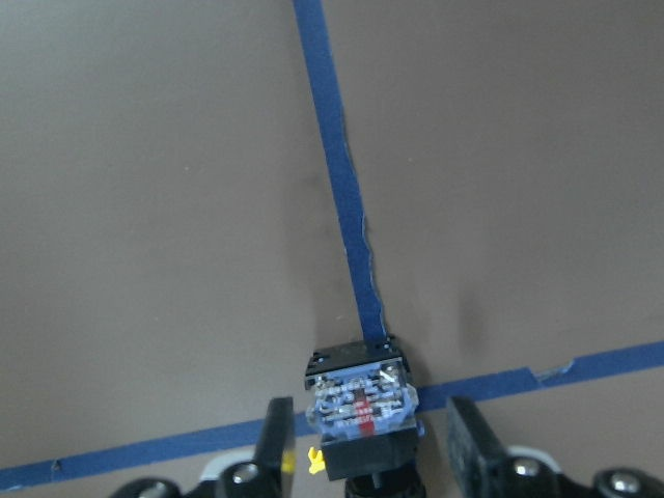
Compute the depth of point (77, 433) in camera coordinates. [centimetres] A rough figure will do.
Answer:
About 19 cm.
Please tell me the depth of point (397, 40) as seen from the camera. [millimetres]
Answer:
Roughly 170 mm from the viewpoint.
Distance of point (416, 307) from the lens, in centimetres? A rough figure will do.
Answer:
Somewhere near 18 cm.
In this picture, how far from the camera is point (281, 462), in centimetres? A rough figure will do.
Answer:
About 12 cm from the camera.
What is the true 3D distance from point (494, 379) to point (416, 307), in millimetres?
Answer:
I'd say 40 mm.
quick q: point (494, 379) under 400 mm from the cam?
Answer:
Yes.
